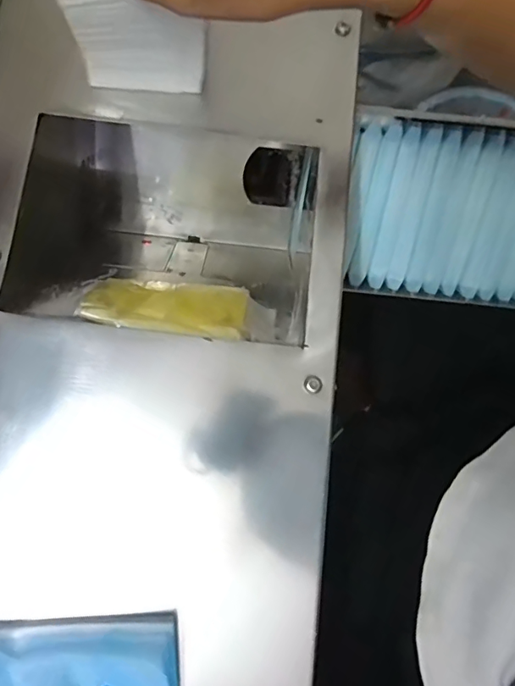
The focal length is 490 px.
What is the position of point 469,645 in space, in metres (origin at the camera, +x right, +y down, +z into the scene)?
(0.130, 0.187, 0.322)

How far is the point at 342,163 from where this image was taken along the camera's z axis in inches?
11.86

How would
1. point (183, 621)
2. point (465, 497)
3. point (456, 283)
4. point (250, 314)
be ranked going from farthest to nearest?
point (183, 621)
point (456, 283)
point (465, 497)
point (250, 314)

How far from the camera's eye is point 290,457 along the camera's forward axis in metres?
0.534

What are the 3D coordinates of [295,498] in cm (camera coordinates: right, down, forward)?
(3.8, 16.3, 52.6)

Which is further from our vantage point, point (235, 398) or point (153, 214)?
point (235, 398)

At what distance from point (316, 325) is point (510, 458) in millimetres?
174

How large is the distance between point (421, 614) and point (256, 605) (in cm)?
18.8

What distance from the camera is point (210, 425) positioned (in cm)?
51.6

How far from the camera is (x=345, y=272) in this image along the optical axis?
1.283 ft

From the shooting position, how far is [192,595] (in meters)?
0.450

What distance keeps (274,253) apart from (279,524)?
0.277 m

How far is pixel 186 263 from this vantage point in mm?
399

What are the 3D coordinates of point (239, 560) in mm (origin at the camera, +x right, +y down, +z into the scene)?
(-19, 212, 488)

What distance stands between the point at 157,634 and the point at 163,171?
1.149 ft

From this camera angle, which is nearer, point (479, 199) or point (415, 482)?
point (479, 199)

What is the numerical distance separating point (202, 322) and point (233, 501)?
0.277 meters

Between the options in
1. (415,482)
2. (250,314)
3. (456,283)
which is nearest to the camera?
(250,314)

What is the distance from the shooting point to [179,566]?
458mm

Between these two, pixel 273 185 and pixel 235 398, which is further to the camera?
pixel 235 398

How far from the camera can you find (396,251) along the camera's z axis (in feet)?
1.268

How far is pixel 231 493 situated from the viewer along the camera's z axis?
510 mm

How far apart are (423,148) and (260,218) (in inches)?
5.88
